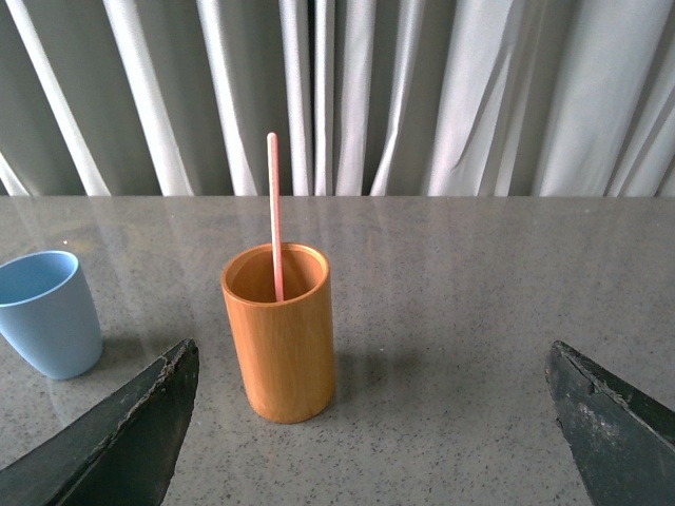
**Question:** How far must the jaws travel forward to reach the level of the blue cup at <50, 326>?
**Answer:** 19.6 cm

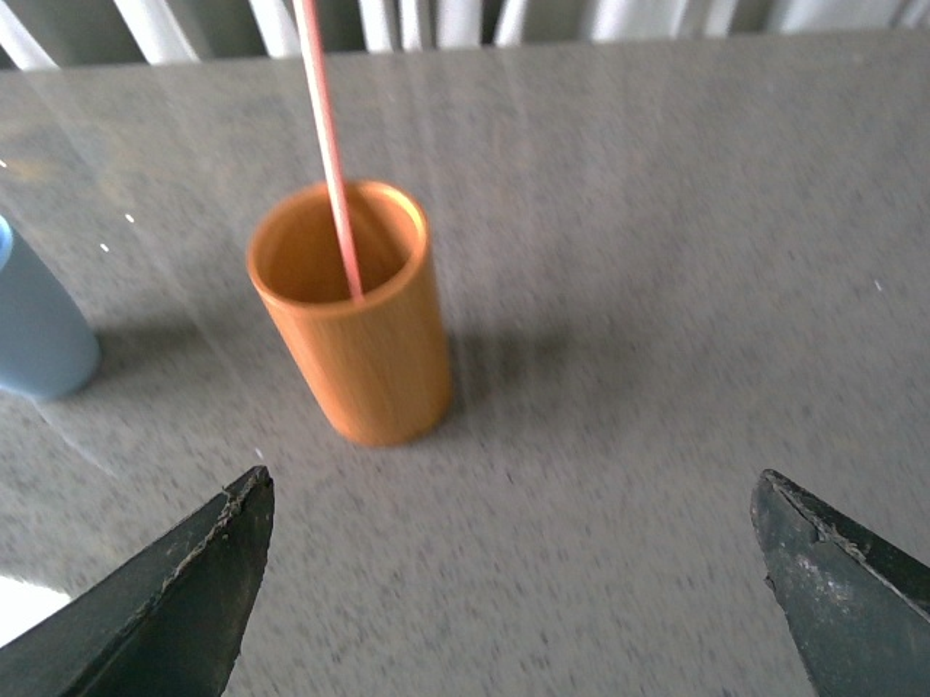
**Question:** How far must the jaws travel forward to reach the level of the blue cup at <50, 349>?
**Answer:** 21.5 cm

